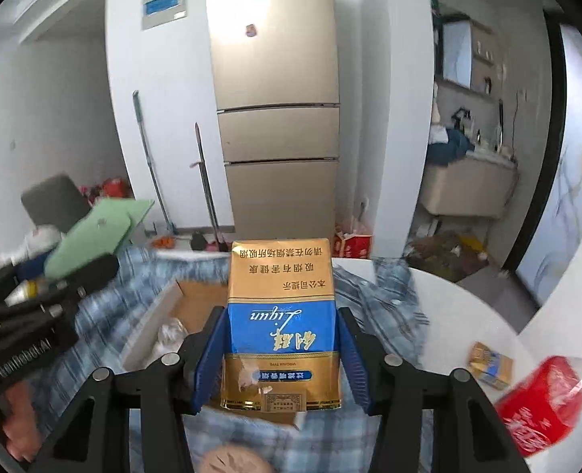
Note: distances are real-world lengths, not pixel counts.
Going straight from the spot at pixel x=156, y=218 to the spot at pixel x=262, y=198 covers 113 centimetres.
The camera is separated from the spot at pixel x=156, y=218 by 179 centimetres.
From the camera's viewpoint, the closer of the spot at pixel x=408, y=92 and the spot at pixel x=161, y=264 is the spot at pixel x=161, y=264.
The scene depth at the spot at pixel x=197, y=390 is 6 centimetres.
